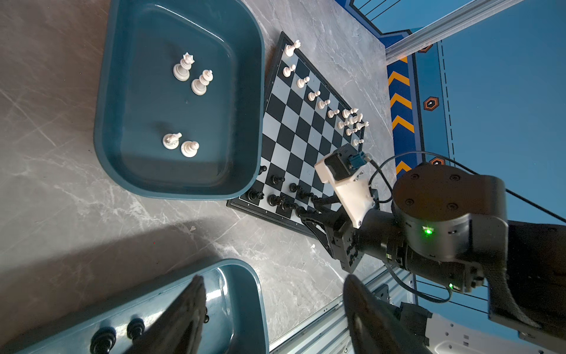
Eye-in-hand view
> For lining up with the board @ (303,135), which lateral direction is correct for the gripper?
right
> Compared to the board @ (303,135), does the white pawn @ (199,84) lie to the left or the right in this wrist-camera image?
left
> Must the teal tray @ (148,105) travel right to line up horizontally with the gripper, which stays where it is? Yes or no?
yes
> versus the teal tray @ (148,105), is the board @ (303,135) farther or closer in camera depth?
farther
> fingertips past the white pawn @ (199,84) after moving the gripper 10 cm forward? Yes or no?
no
